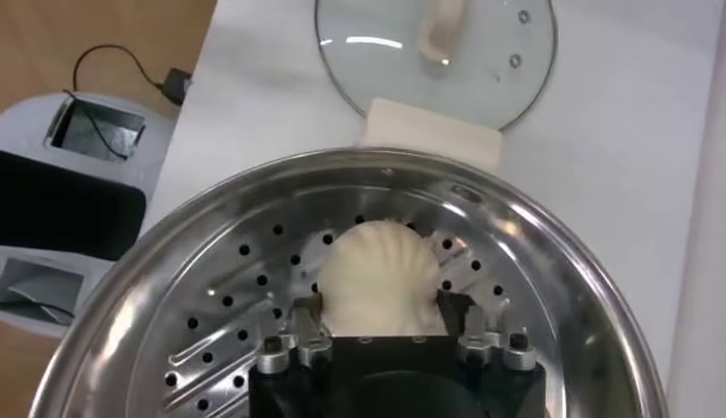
[request] What is the depth value of the steamed baozi at 380,274? Use a full sentence.
[reply] From the look of it, the steamed baozi at 380,274 is 0.228 m from the camera.
[request] Determine whether point 683,217 is located at a distance greater than 1 m from the camera. True or false?
[reply] False.
[request] Which one is more distant from the lens: point 140,73 or point 680,303? Use a full sentence.
[reply] Of point 140,73 and point 680,303, the more distant from the viewpoint is point 140,73.
[request] Does point 182,61 appear closer to the camera than point 22,150 in this picture? True or false?
[reply] False.
